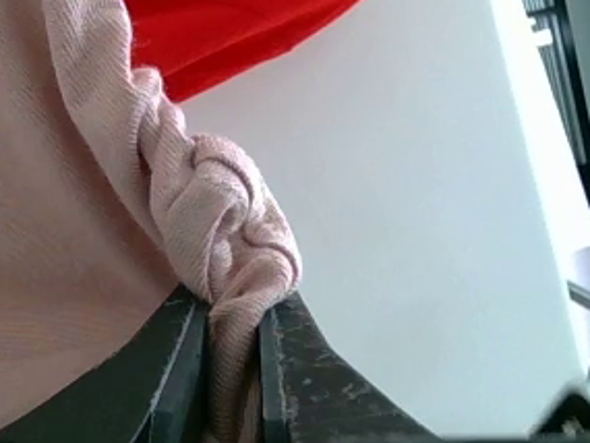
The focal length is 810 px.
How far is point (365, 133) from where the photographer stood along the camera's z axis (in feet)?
2.622

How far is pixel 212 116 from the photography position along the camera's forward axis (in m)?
0.791

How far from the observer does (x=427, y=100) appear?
799 millimetres

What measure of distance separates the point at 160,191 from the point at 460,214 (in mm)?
713

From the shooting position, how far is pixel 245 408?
0.114 meters

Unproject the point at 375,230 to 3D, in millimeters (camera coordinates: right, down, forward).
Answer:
(79, 9, 811)

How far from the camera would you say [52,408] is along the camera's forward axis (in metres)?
0.085

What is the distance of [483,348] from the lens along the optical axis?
2.725 ft

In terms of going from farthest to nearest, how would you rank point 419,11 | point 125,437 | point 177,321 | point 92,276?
point 419,11 → point 92,276 → point 177,321 → point 125,437

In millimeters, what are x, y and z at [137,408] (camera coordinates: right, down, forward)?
(-17, 20, 85)

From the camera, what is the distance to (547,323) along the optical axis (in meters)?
0.836

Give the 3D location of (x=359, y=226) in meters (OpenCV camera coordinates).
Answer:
(0.063, 0.005, 0.810)

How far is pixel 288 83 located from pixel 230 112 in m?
0.063

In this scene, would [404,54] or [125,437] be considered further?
[404,54]

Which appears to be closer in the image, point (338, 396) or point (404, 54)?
point (338, 396)

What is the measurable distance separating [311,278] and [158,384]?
0.723 m

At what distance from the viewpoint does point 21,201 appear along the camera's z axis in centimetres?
15.1

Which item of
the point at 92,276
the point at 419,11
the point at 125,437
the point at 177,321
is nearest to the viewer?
the point at 125,437

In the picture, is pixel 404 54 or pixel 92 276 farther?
pixel 404 54

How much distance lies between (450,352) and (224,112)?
0.331m

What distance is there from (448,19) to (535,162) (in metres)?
0.168

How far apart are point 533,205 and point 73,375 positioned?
725 mm

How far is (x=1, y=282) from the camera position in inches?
6.22
